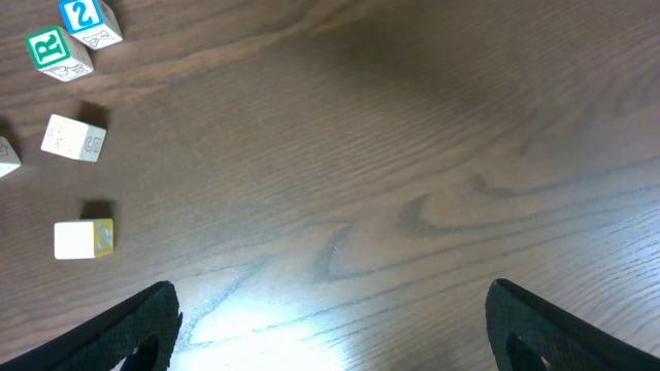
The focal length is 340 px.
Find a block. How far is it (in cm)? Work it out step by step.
Position in the image: (74, 138)
Opposite edges: (68, 156), (78, 122)
Size in pixels = sqrt((78 - 68)^2 + (156 - 122)^2) = 35 px
True size: about 3.0 cm
Depth = focal length * true size / size in pixels = 340 * 3.0 / 35 = 29.1 cm
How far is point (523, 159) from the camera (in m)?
0.324
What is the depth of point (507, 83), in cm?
32.5
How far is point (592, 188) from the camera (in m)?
0.328
